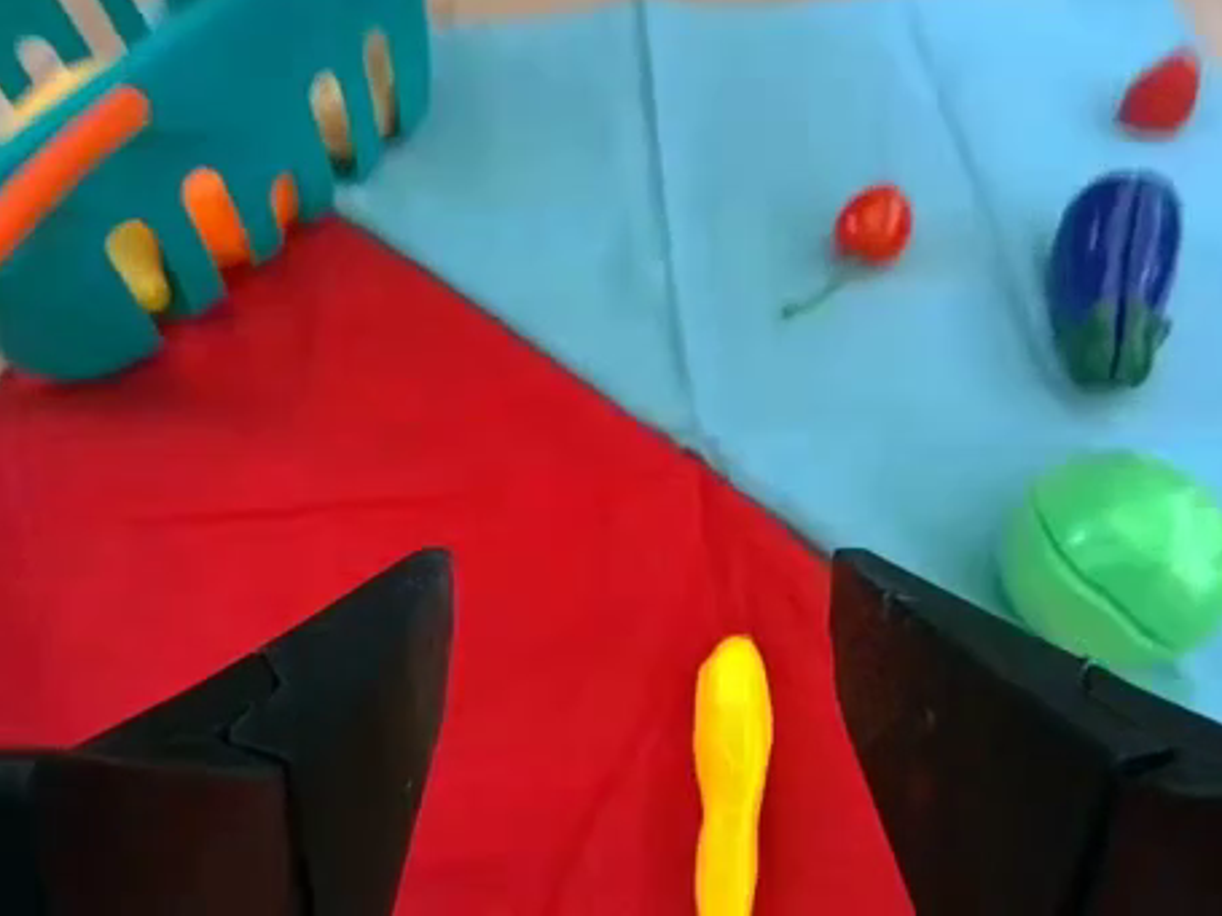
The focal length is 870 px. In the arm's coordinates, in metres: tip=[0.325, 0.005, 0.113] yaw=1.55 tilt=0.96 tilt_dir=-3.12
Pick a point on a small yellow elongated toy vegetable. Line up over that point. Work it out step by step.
Small yellow elongated toy vegetable: pixel (729, 772)
Spot straight below the gripper: (636, 799)
Offset right in the picture ≈ 0.021 m
Offset up in the picture ≈ 0.003 m
Picture right, in the arm's axes = (cos(yaw), sin(yaw)) = (cos(1.55), sin(1.55)) = (0.021, 1.000)
Picture up, in the arm's axes = (-sin(yaw), cos(yaw)) = (-1.000, 0.021)
Move = offset right × picture right + offset up × picture up = 0.021 × (0.021, 1.000) + 0.003 × (-1.000, 0.021) = (-0.003, 0.021) m
New position = tip + move = (0.325, 0.005) + (-0.003, 0.021) = (0.322, 0.026) m
Length of the move = √((-0.003)² + 0.021²) = 0.021 m
Lined up before moving (within 0.02 m)? 0.021 ≥ 0.02, so no
